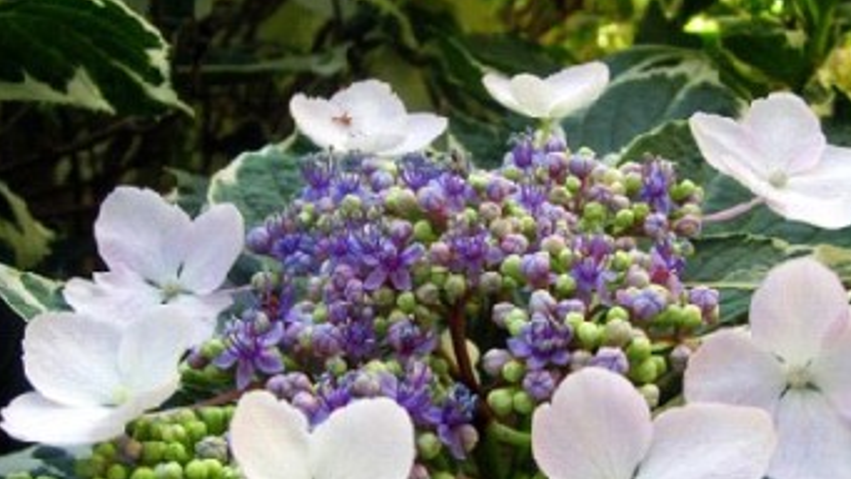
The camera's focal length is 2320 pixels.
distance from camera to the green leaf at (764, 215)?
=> about 18.7 inches
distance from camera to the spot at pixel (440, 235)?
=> about 15.6 inches
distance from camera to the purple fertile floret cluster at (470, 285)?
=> about 15.3 inches
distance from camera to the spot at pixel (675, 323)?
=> about 15.0 inches
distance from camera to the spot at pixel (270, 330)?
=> about 15.2 inches
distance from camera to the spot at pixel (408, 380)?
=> about 14.6 inches
